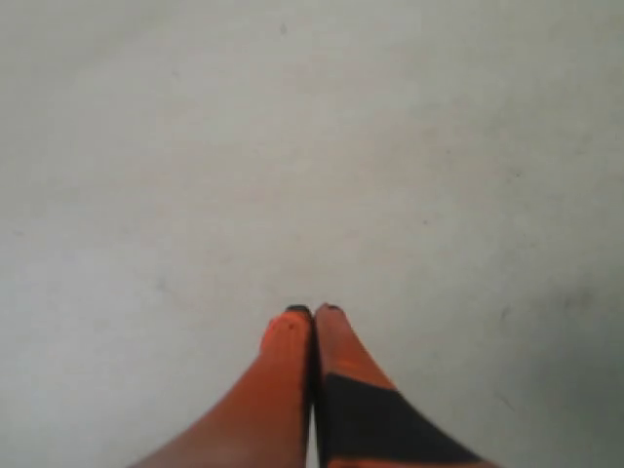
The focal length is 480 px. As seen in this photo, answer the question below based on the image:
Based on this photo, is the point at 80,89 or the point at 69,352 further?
the point at 80,89

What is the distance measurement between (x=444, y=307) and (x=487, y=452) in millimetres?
83

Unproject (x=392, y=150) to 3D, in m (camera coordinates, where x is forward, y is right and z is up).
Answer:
(0.336, 0.057, 0.043)

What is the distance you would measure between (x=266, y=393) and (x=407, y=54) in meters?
0.332

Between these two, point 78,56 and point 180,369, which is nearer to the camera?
point 180,369

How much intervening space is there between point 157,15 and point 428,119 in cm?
22.0

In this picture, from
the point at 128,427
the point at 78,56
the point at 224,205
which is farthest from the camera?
the point at 78,56

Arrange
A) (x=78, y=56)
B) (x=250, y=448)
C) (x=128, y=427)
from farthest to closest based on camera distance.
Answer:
(x=78, y=56)
(x=128, y=427)
(x=250, y=448)

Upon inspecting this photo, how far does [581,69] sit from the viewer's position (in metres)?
0.363

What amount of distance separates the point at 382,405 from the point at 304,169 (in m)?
0.261

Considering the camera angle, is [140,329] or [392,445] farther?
[140,329]

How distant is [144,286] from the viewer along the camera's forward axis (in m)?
0.300

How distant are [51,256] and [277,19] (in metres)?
0.234

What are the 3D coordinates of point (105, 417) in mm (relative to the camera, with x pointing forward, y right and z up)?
(275, -116, -116)

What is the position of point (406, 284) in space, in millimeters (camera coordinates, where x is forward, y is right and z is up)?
(306, 61, -46)

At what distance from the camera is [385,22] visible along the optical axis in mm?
373

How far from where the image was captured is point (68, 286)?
29.8 cm

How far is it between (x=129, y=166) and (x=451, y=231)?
0.221m

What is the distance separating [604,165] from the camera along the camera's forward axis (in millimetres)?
337

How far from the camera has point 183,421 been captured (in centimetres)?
27.6

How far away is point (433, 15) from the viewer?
37.7 centimetres

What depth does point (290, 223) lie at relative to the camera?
316 millimetres

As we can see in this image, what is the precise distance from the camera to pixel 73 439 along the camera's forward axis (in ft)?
0.887
